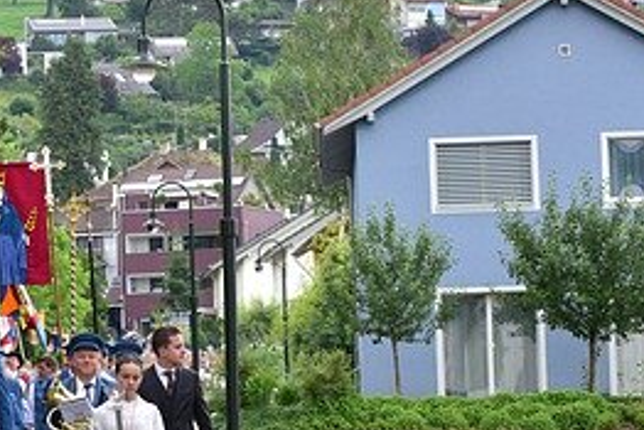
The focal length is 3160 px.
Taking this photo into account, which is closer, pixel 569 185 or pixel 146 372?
pixel 146 372

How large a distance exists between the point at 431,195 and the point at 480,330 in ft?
9.42

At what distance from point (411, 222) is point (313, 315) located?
13378 mm

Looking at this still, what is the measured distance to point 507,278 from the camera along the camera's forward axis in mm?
62592

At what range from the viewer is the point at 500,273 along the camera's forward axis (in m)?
62.8

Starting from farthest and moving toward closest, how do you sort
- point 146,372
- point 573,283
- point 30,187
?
point 573,283 > point 30,187 > point 146,372

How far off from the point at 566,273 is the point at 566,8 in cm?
715

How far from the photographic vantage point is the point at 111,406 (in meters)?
21.1

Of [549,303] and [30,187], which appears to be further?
[549,303]

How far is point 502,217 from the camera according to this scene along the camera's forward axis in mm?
59919

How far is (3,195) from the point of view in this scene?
146ft

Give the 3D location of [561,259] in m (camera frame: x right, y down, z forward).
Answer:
(4.27, 0.79, 56.71)

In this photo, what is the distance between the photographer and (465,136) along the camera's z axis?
6230 centimetres

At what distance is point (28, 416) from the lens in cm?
2790

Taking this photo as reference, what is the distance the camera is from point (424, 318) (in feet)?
197

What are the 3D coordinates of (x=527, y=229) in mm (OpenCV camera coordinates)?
(3724, 268, 57777)

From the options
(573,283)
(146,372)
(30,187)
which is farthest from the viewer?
(573,283)

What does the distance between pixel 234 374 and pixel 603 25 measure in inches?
1157

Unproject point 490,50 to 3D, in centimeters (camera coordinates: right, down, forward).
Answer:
(326, -319, 6163)

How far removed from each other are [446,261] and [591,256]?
4366 millimetres

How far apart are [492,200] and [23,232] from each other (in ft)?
64.3

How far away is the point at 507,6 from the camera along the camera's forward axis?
61.6 m

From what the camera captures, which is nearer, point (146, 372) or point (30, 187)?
point (146, 372)
